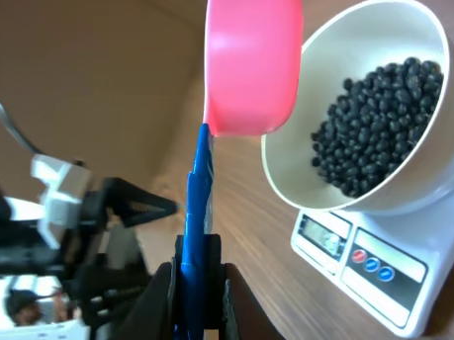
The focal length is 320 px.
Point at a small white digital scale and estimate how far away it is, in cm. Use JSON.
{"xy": [385, 254], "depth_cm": 26.0}
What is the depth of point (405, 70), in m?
0.26
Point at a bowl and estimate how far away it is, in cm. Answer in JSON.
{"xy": [387, 30], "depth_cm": 25.0}
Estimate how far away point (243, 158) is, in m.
0.55
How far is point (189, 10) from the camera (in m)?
0.93
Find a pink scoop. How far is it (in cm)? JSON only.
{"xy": [255, 10], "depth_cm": 11.6}
